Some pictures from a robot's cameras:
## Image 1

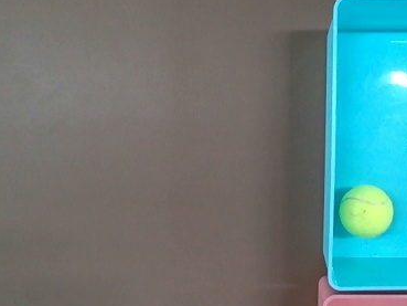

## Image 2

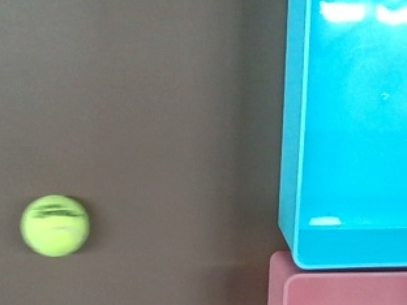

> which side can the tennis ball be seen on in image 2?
Left.
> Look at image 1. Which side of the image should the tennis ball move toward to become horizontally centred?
Left.
